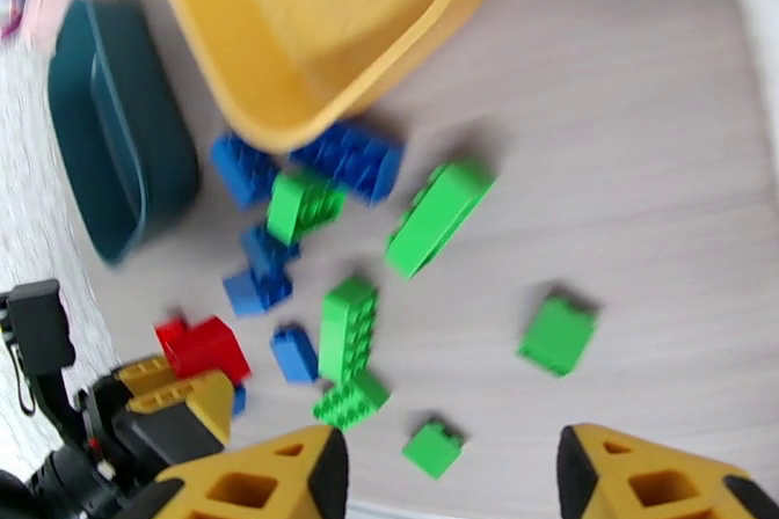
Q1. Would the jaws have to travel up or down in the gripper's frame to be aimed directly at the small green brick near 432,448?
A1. down

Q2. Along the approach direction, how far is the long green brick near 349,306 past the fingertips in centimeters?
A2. 16.4 centimetres

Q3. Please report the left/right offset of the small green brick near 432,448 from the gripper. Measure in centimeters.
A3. 2.0 centimetres left

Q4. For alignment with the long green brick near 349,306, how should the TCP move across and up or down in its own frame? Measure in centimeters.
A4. 6.7 centimetres left / 9.4 centimetres down

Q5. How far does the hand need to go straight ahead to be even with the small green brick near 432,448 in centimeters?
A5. 13.3 centimetres

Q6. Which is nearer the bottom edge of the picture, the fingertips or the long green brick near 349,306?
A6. the fingertips

